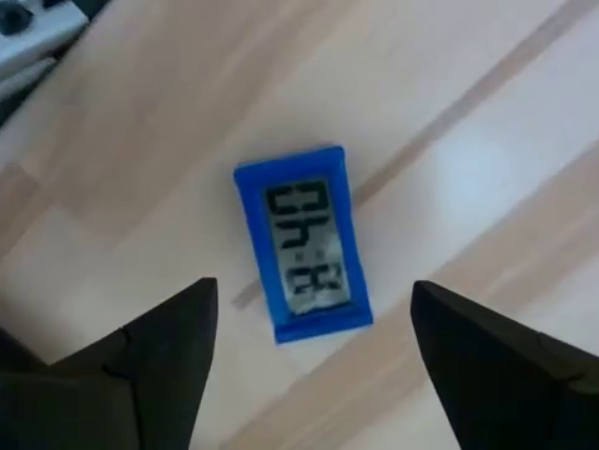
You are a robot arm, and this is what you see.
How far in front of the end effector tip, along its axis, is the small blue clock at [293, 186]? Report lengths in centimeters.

3.4 cm

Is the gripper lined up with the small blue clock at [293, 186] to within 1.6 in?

Yes

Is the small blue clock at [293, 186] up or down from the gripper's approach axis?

Up

